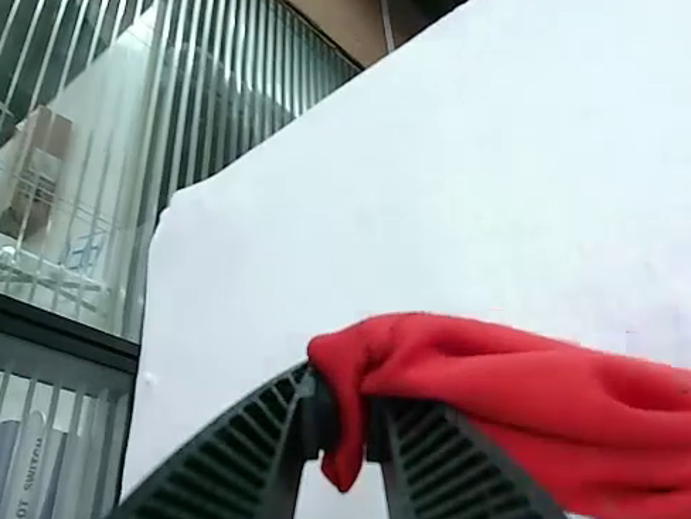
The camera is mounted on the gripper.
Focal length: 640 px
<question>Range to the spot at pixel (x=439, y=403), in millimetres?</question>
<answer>116</answer>
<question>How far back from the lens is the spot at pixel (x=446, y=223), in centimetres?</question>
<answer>44.6</answer>
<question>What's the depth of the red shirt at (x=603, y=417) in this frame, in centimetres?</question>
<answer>12.0</answer>
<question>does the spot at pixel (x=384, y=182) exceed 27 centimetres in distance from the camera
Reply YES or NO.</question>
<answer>YES</answer>
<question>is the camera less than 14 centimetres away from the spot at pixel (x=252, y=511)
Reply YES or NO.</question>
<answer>YES</answer>
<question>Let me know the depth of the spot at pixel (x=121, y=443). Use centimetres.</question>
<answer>66.8</answer>
